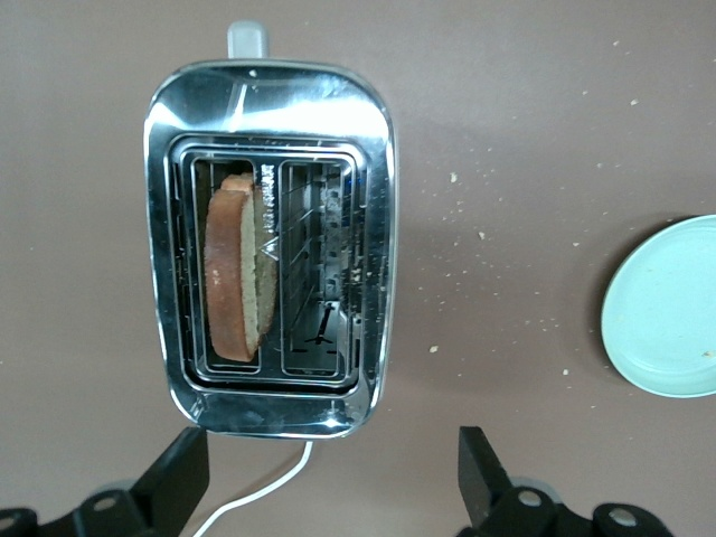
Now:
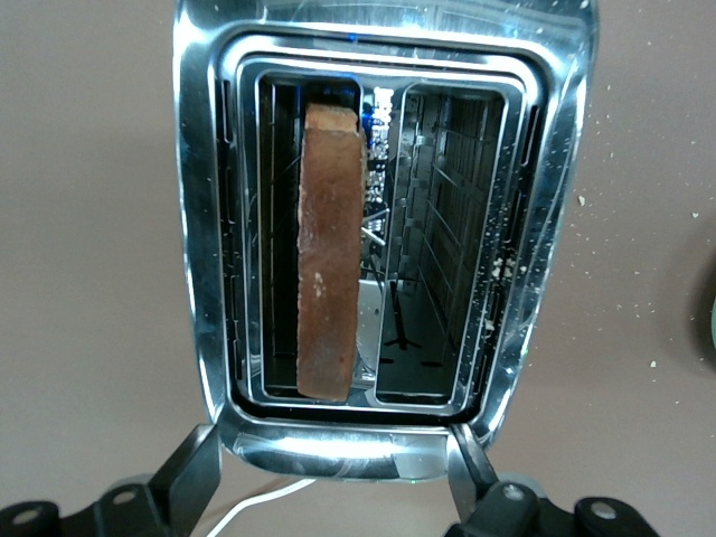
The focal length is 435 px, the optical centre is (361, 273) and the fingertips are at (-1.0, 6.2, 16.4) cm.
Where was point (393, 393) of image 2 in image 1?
[296, 368]
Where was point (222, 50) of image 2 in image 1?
[172, 146]
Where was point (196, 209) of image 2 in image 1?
[157, 241]
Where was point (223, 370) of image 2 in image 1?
[178, 350]
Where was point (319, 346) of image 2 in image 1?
[221, 317]
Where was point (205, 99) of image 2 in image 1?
[162, 174]
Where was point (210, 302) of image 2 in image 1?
[168, 302]
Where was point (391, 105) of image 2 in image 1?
[272, 174]
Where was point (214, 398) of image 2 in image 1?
[172, 372]
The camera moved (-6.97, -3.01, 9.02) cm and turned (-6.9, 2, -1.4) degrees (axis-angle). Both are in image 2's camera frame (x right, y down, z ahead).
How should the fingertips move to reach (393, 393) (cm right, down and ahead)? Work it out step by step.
Match in image 1: (296, 368)
Lens distortion: small
Without the rotation = (296, 368) rotated by (6.9, -2, 1.4) degrees = (280, 313)
Disparity in x = 280 - 393 = -113 px
Pixels from centre = 280 - 361 = -81 px
Depth = (focal length · move right - pixels from centre · move ahead) / disparity = (435 · (-6.97) - (-81) · 9.02) / (-113) = (-3031.95 - (-730.62)) / (-113) = -2301.33 / (-113) = 20.4 cm
Right of the camera = (x - centre x) · depth / focal length = (393 - 361) · 20.4 / 435 = 1.5 cm
Down from the camera = (y - centre y) · depth / focal length = (393 - 273) · 20.4 / 435 = 5.6 cm
Offset = (right, down, depth) - fingertips = (1.5, 5.6, 20.4) - (-1.0, 6.2, 16.4) = (2.5, -0.6, 4.0) cm
Between the fingers? no
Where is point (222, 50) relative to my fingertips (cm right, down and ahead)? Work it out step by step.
Match in image 1: (172, 146)
Lens distortion: small
Without the rotation = (172, 146) rotated by (6.9, -2, 1.4) degrees = (149, 79)
Disparity in x = 149 - 222 = -73 px
Pixels from centre = 149 - 361 = -212 px
Depth = (focal length · move right - pixels from centre · move ahead) / disparity = (435 · (-6.97) - (-212) · 9.02) / (-73) = (-3031.95 - (-1912.24)) / (-73) = -1119.71 / (-73) = 15.3 cm
Right of the camera = (x - centre x) · depth / focal length = (222 - 361) · 15.3 / 435 = -4.9 cm
Down from the camera = (y - centre y) · depth / focal length = (50 - 273) · 15.3 / 435 = -7.8 cm
Offset = (right, down, depth) - fingertips = (-4.9, -7.8, 15.3) - (-1.0, 6.2, 16.4) = (-3.9, -14.0, -1.1) cm
Between the fingers? no
